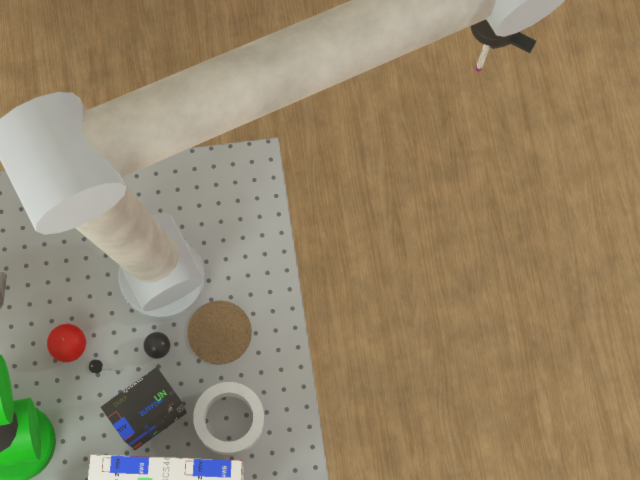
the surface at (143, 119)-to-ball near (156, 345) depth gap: 0.62 m
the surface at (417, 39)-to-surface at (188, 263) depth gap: 0.44 m
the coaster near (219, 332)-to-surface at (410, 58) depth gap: 0.97 m
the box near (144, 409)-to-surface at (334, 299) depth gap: 1.00 m
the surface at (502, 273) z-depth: 2.78 m
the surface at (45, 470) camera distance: 1.87 m
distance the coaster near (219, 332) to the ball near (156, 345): 0.11 m
